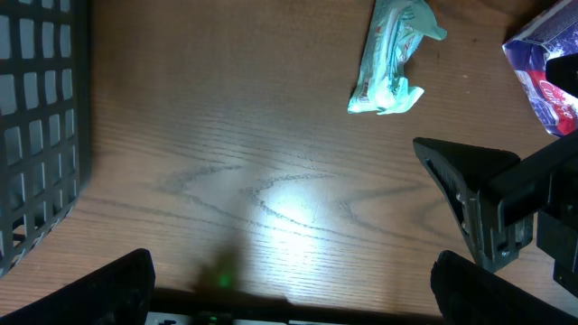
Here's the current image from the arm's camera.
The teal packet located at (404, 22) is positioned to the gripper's right.
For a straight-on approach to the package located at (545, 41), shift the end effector 22.3 cm right and 5.6 cm up.
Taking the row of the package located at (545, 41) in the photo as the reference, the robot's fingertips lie below it.
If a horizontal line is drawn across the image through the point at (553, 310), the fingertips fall above it.
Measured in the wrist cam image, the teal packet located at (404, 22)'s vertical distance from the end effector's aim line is 7.1 cm up.
